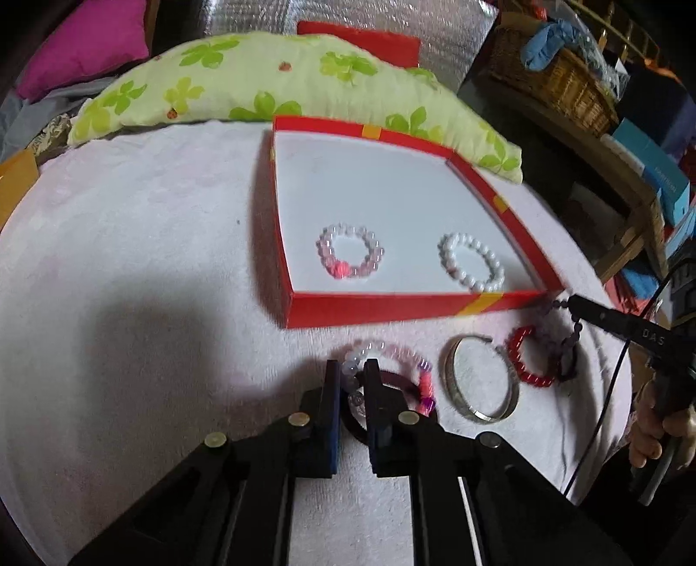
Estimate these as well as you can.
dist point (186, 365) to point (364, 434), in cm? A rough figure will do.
Close to 10 centimetres.
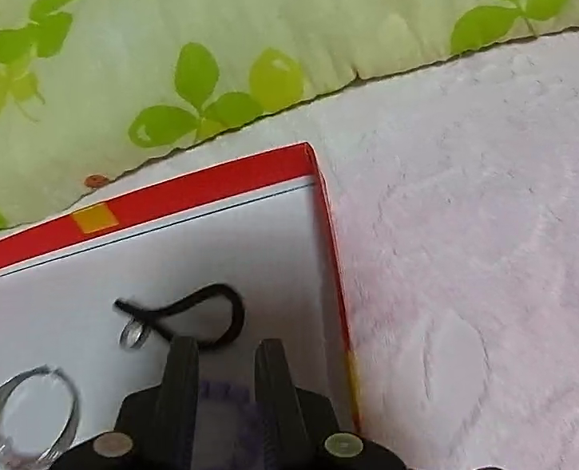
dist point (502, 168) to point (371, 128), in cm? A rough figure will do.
Close to 9 centimetres.
